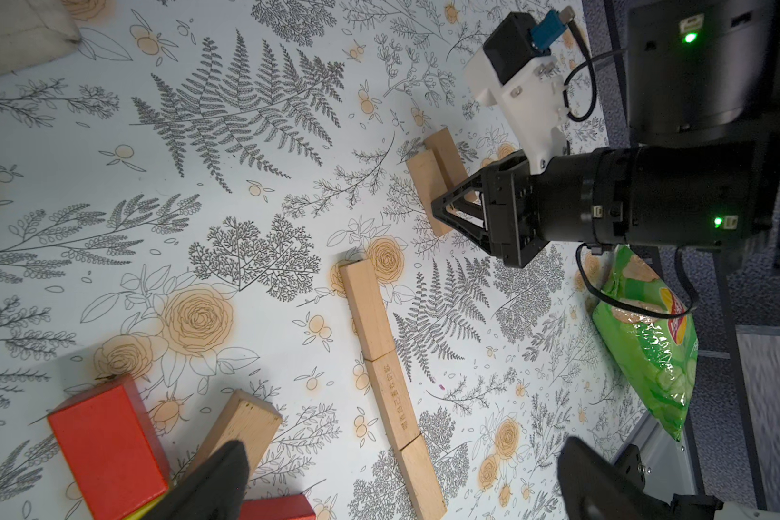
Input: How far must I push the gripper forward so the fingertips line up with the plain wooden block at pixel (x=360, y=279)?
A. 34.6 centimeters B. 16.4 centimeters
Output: B. 16.4 centimeters
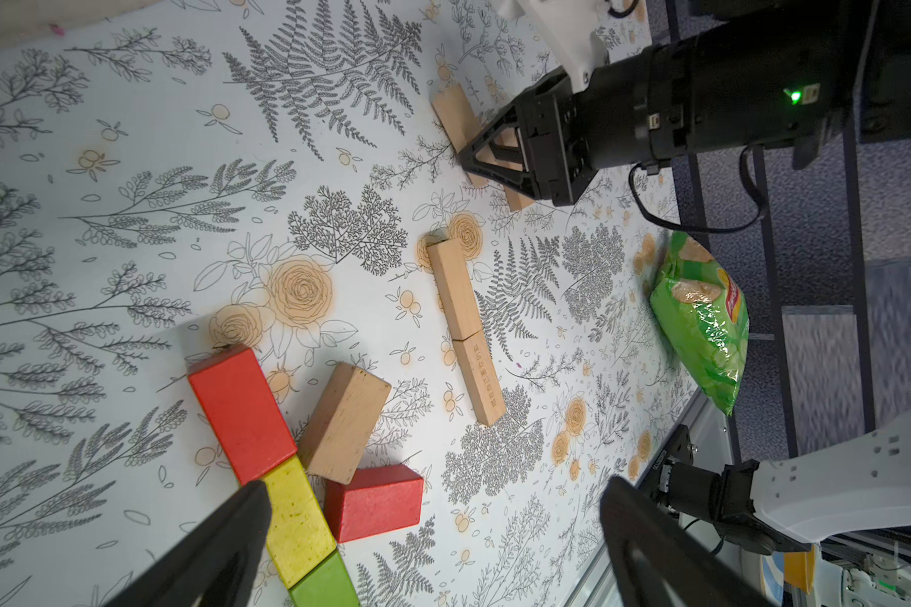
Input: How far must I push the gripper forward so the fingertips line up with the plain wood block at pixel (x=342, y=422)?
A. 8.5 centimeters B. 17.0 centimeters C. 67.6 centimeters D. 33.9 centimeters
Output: A. 8.5 centimeters
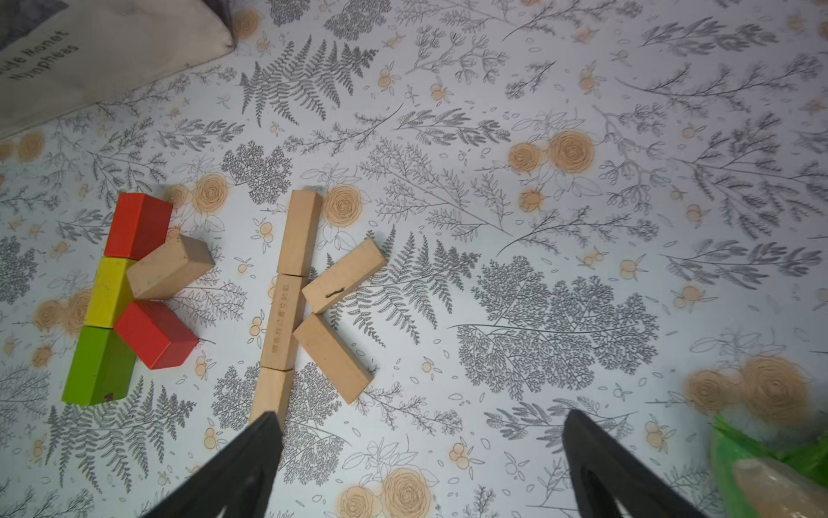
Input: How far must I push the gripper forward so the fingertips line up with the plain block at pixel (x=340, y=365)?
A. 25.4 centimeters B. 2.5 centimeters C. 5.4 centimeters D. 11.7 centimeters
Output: D. 11.7 centimeters
